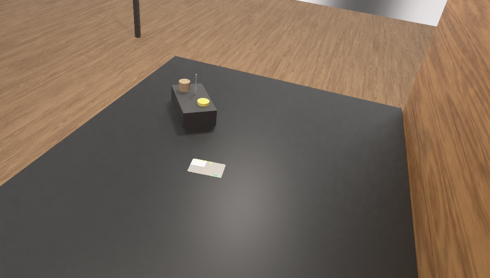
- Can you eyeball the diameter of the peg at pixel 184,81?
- approx. 34 mm
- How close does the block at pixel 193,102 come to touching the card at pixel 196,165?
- approx. 142 mm
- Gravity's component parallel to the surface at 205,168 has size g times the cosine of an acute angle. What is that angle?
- approx. 90 degrees
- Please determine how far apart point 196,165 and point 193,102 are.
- approx. 236 mm
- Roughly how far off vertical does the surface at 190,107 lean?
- approx. 90 degrees
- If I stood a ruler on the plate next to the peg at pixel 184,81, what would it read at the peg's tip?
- approx. 29 mm
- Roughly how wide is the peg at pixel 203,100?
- approx. 35 mm
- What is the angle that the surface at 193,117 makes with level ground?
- approx. 90 degrees
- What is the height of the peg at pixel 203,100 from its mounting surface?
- approx. 9 mm
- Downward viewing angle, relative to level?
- approx. 34 degrees
